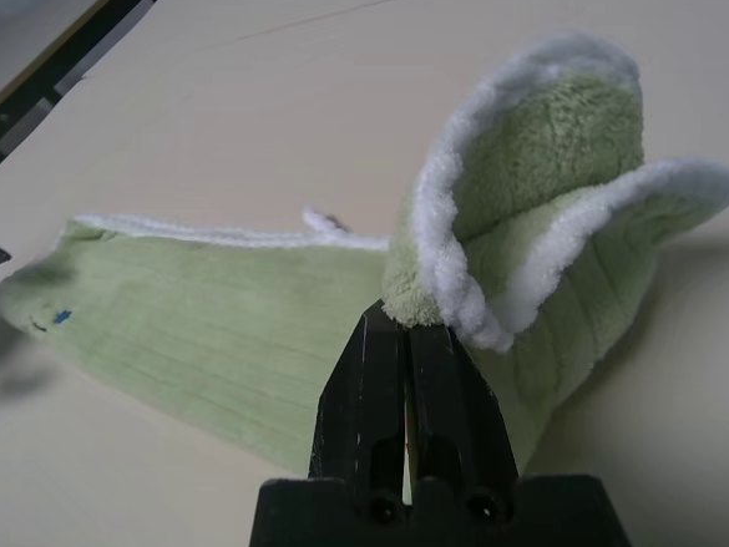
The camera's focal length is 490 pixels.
<question>Estimate how far from the lens the surface at column 81, row 475 is.</question>
<answer>Close to 10.0 inches.</answer>
<question>Has the surface at column 661, row 424 got more than 4 inches of space between it and the camera?</question>
<answer>Yes.</answer>
<question>Give me the depth of the surface at column 320, row 314.</question>
<answer>Depth: 9.4 inches.</answer>
<question>what is distance of the surface at column 201, row 365 to the camera</question>
<answer>I'd say 10.1 inches.</answer>
<question>Depth estimate for the surface at column 385, row 451, please.</question>
<answer>Close to 3.1 inches.</answer>
<question>Determine whether the surface at column 609, row 127 is located at a distance greater than 2.4 inches from the camera.</question>
<answer>Yes.</answer>
